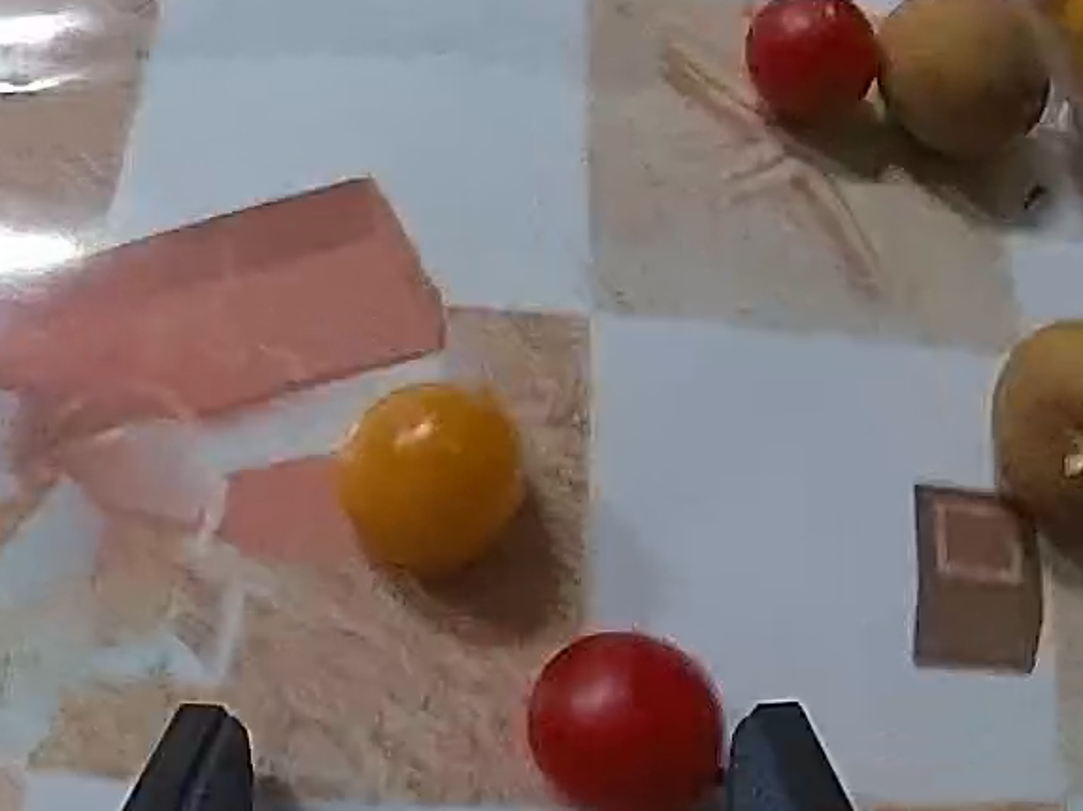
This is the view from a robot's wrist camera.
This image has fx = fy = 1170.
> Hauling the yellow tomato @ 431,474 over to the red cherry tomato @ 625,723, which side of the yellow tomato @ 431,474 is the leading side, right or left?
[A] left [B] right
[B]
> Which way in the image would the red cherry tomato @ 625,723 need to slide to cover the yellow tomato @ 431,474, right or left?
[A] right [B] left
[B]
> After a quarter turn clockwise of the image, which of the yellow tomato @ 431,474 or the red cherry tomato @ 625,723 lies closer to the left edge?
[A] the red cherry tomato [B] the yellow tomato
[A]
